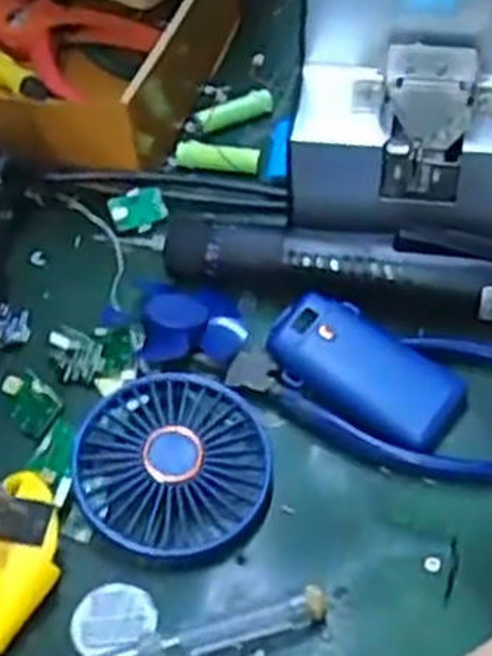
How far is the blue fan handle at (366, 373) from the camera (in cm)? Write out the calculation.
Endpoints: (278, 318), (449, 431)
True size: about 9.7 cm
Apparent size = sqrt((449 - 278)^2 + (431 - 318)^2) = 205 px
Focal length: about 970 px
Depth = focal length * true size / apparent size = 970 * 9.7 / 205 = 45.9 cm
